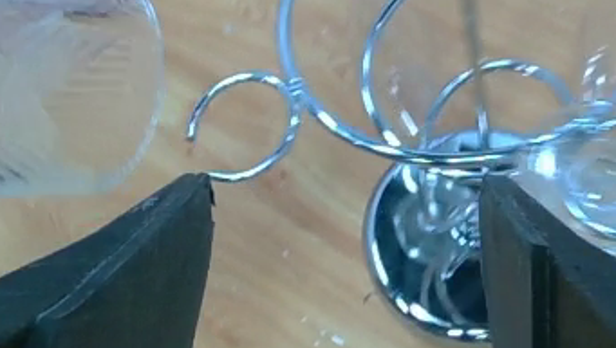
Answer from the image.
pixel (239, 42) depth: 0.624 meters
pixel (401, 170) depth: 0.519 meters
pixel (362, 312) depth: 0.500 meters
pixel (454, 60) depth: 0.562 meters
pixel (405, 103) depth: 0.558 meters
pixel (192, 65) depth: 0.625 meters
